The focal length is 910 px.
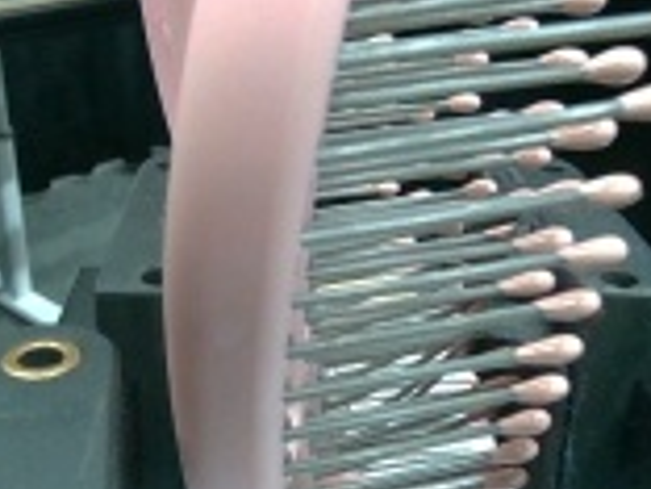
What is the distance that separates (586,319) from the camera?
86mm

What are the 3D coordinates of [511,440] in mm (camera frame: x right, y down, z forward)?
(18, 19, 90)

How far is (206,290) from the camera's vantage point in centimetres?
6.4

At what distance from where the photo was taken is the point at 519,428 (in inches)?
3.51

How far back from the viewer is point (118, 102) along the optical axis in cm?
252.1

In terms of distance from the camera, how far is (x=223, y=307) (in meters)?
0.065

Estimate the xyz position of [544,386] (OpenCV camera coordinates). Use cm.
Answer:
(2.1, 1.4, 8.7)

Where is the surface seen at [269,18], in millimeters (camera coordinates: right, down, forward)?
(-4, -14, 58)

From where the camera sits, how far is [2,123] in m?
1.747

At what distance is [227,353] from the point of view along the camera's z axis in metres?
0.066

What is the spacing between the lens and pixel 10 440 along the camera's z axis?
0.216ft

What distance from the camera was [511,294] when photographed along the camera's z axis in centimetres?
8.6
